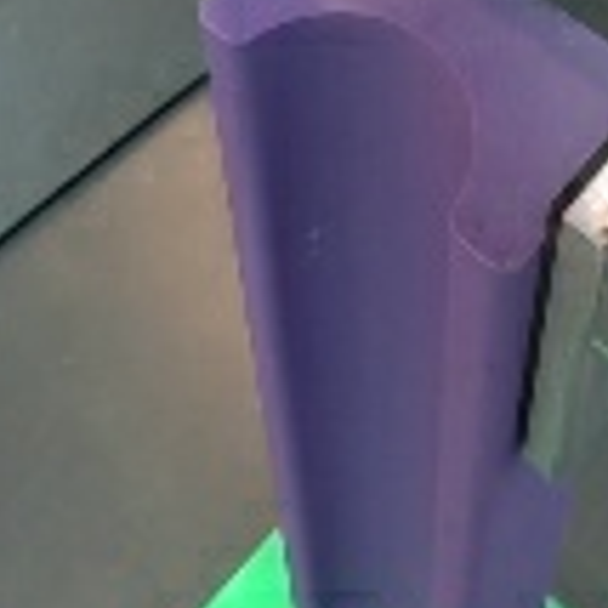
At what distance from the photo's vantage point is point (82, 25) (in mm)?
552

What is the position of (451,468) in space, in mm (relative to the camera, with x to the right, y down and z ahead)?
(22, 19, 132)

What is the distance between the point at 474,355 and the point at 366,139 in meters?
0.04

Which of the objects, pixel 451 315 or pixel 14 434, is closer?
pixel 451 315

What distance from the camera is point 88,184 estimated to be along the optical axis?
552 mm

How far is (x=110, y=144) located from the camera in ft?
1.87

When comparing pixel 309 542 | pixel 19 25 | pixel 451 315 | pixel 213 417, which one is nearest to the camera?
pixel 451 315

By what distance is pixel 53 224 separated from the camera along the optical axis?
0.54m

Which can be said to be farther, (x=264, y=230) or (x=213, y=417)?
(x=213, y=417)

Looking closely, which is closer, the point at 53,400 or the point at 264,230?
the point at 264,230

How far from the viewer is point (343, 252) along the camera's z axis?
0.15 meters

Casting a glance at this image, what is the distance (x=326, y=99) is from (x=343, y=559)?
9.9cm

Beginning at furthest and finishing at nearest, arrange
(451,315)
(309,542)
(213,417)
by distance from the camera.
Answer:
(213,417), (309,542), (451,315)

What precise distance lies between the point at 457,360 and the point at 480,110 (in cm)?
2.5

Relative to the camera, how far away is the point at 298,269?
0.509 ft

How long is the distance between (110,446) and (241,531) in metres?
0.08

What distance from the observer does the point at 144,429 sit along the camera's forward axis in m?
0.46

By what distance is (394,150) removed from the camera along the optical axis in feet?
0.45

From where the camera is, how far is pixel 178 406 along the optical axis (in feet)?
1.54

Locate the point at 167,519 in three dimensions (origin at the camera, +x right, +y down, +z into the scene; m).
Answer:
(-0.067, 0.080, 0.435)

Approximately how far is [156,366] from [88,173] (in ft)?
0.41

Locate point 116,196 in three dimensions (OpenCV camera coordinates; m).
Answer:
(-0.110, -0.046, 0.546)

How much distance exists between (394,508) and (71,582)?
0.893ft
